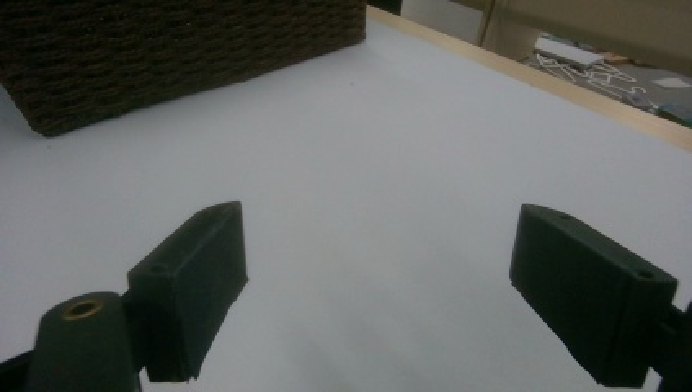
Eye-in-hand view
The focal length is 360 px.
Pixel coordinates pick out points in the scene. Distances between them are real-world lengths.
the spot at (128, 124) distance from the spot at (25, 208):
11 centimeters
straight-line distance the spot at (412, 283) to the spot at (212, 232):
16 centimeters
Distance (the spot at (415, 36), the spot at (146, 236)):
43 centimeters
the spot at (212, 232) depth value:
8 centimeters
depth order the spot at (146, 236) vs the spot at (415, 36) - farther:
The spot at (415, 36)
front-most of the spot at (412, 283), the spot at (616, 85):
The spot at (412, 283)
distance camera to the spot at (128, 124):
33 centimeters
